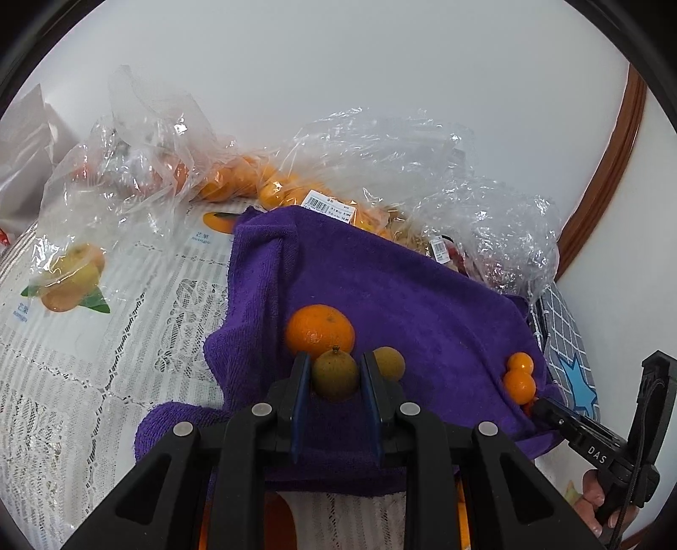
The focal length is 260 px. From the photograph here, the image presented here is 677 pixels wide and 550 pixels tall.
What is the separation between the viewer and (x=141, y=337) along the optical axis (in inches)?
4.80

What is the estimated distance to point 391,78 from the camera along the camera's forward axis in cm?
26.7

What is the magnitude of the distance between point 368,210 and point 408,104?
19.0 centimetres

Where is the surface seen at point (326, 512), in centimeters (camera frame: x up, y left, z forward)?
(-11.3, 0.4, 9.9)

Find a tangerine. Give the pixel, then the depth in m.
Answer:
(320,330), 0.145 m

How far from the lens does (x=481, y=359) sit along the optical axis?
9.24 inches

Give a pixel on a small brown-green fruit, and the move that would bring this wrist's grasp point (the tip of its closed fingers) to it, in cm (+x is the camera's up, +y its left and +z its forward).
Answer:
[334,375], offset (-0.2, 0.0, -1.8)

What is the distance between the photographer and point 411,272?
0.890 feet

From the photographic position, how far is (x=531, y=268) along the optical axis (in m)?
0.323

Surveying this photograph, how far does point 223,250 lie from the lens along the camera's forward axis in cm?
20.4

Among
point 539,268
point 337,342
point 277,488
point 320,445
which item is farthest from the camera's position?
point 539,268

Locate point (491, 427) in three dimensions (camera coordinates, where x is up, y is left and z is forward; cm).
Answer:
(-4.4, -5.2, 6.6)

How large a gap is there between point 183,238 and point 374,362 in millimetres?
184

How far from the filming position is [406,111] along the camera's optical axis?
1.003 feet

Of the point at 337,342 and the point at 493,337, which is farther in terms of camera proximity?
the point at 493,337

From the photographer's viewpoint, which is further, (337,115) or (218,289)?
(337,115)

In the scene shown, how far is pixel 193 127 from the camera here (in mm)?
180

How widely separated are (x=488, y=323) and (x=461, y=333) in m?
0.077

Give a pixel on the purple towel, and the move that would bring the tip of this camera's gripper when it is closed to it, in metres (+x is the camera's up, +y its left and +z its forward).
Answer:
(402,296), offset (0.031, -0.069, 0.127)

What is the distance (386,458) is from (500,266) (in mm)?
382
